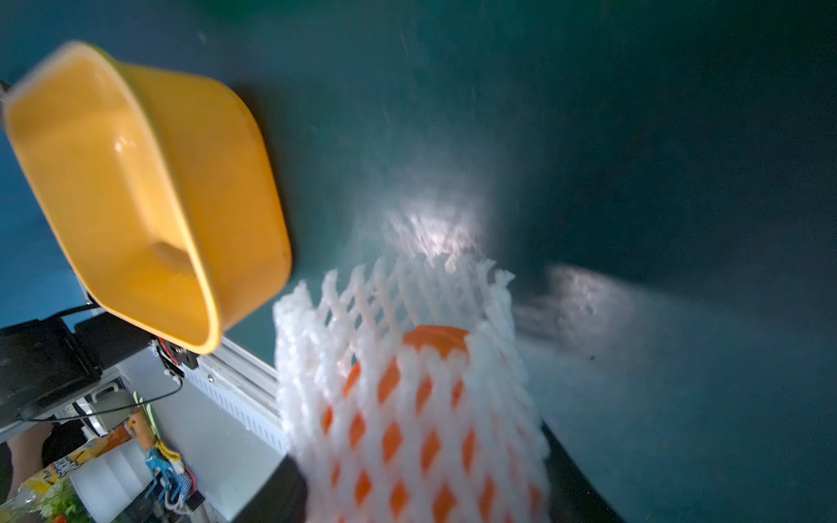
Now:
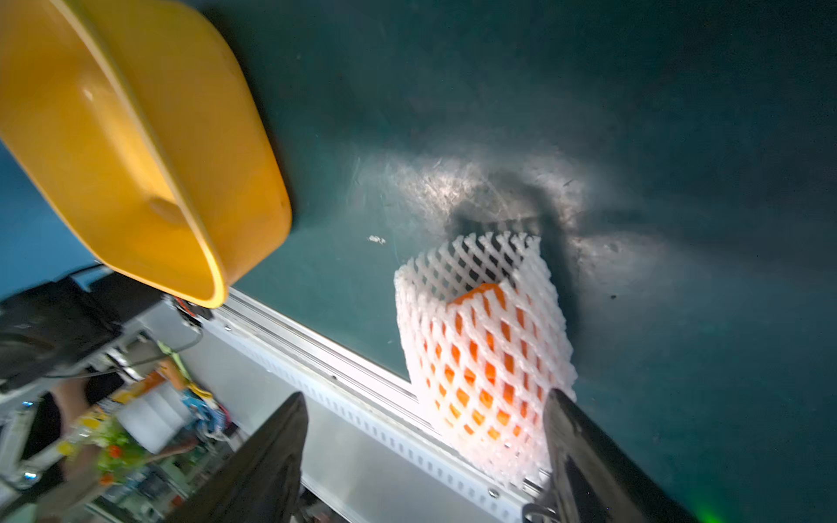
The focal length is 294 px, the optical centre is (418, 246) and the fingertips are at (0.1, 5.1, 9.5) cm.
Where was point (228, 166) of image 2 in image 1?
[238, 218]
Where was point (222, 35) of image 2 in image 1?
[248, 107]
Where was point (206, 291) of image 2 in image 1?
[200, 336]
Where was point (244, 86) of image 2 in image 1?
[262, 150]
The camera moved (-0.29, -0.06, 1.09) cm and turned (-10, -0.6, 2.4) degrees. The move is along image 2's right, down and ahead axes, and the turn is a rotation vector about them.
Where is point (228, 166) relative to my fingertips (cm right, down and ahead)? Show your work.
Match in image 1: (238, 218)
Lens distortion: small
Without the rotation = (238, 218) rotated by (10, 0.6, -2.4) degrees = (235, 173)
Shift in x = 235 − 228 = 7 px, too small to triangulate
Depth by eye ≈ 15.7 cm
Right of the camera ≈ -10.2 cm
Down from the camera ≈ -4.0 cm
Offset = (right, down, depth) − fingertips = (-10.2, -4.0, 15.7) − (0.1, 5.1, 9.5) = (-10.3, -9.1, 6.2) cm
Would closing now pinch that exact spot? no
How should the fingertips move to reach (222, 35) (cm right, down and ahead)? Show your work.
Match in image 1: (248, 107)
Lens distortion: small, but non-square pixels can throw off triangulation
Depth by eye ≈ 16.5 cm
Right of the camera ≈ -11.1 cm
Down from the camera ≈ -11.0 cm
Offset = (right, down, depth) − fingertips = (-11.1, -11.0, 16.5) − (0.1, 5.1, 9.5) = (-11.2, -16.1, 7.0) cm
Would closing now pinch that exact spot? no
